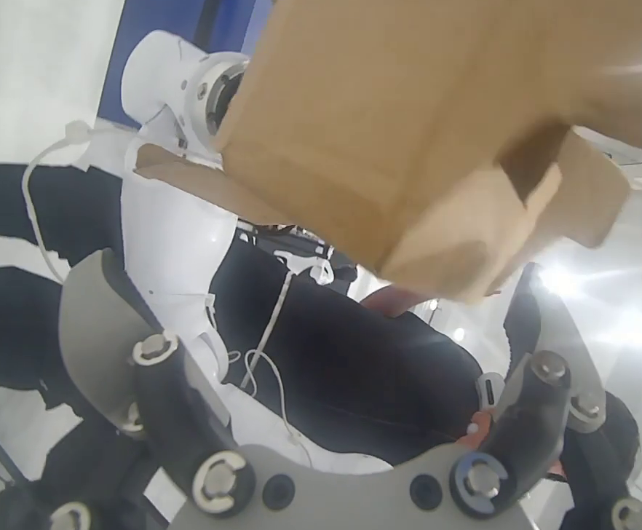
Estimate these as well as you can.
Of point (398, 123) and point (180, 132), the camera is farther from point (180, 132).
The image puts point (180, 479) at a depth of 6.6 centimetres.
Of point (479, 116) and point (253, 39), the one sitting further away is point (253, 39).
